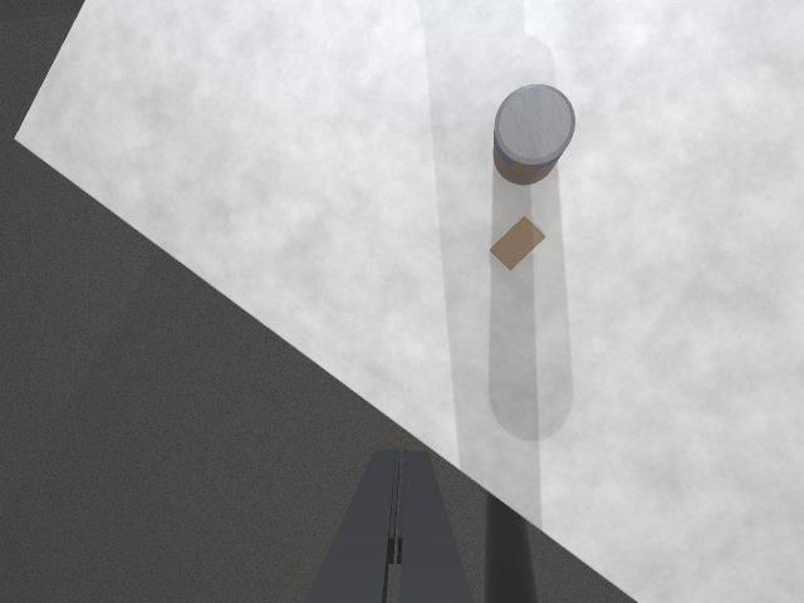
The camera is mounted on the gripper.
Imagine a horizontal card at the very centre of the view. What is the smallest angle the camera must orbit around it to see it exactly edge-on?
approx. 79°
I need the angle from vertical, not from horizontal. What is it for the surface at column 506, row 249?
approx. 90°
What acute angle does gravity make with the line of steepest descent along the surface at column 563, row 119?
approx. 90°
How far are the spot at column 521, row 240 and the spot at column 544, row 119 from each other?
approx. 14.7 centimetres
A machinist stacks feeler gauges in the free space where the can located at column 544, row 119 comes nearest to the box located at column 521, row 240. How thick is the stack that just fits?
approx. 3.2 centimetres
